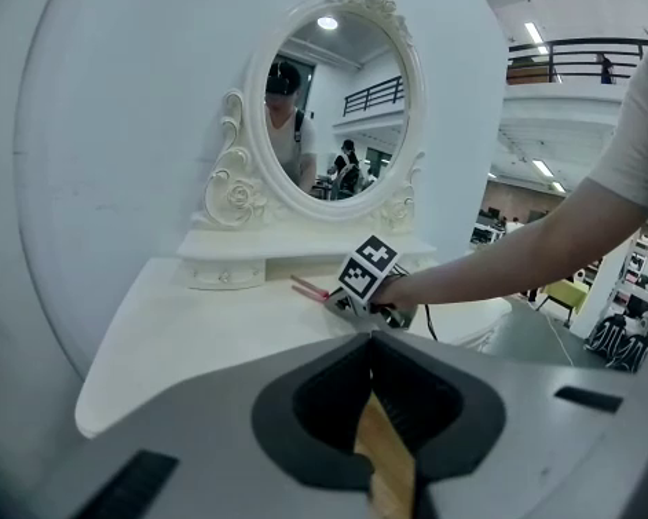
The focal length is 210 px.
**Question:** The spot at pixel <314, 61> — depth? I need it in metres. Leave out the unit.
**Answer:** 0.42

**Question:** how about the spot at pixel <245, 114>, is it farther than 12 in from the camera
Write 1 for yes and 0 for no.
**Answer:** 1

